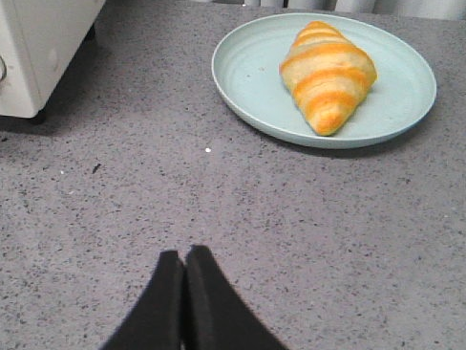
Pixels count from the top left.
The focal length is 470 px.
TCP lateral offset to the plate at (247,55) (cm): right 7
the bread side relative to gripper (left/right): right
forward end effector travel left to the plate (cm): 40
